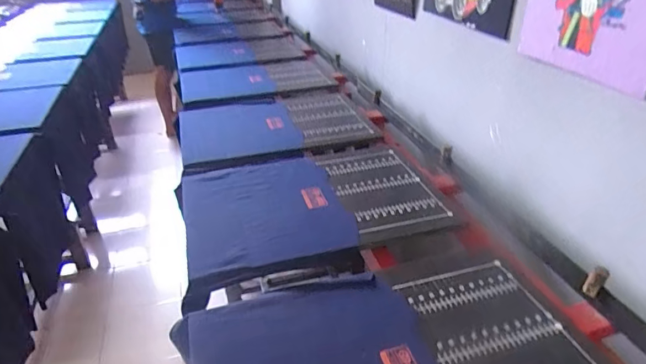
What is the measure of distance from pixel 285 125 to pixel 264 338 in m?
0.834

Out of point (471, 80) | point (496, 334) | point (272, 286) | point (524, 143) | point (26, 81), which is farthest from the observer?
point (26, 81)

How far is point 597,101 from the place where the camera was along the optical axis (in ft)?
2.548

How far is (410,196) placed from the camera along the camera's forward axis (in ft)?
3.392

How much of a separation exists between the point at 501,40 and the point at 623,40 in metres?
0.326

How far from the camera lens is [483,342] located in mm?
691

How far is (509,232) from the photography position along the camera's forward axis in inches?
35.87

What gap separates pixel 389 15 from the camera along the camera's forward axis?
157.5cm

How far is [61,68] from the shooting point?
5.850 ft

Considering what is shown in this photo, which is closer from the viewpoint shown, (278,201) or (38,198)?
(278,201)

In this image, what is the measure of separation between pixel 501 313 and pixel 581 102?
418 millimetres

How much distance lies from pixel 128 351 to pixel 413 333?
4.835ft

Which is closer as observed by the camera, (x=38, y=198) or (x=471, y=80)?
(x=471, y=80)

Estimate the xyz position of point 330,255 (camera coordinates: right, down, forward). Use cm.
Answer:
(1.5, 14.6, 87.4)

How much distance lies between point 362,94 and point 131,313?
4.644 ft

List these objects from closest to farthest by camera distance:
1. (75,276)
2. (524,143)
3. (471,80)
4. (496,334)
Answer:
1. (496,334)
2. (524,143)
3. (471,80)
4. (75,276)

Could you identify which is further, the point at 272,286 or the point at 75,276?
the point at 75,276

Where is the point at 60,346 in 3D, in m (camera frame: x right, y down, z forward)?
(-0.975, 0.608, 1.636)

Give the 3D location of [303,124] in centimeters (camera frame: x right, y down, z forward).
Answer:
(-6.2, -18.7, 142.6)

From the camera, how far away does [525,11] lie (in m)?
0.905

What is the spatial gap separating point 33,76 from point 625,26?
1.951 metres

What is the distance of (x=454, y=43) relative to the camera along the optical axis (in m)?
1.166

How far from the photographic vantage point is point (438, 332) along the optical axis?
71.0 centimetres
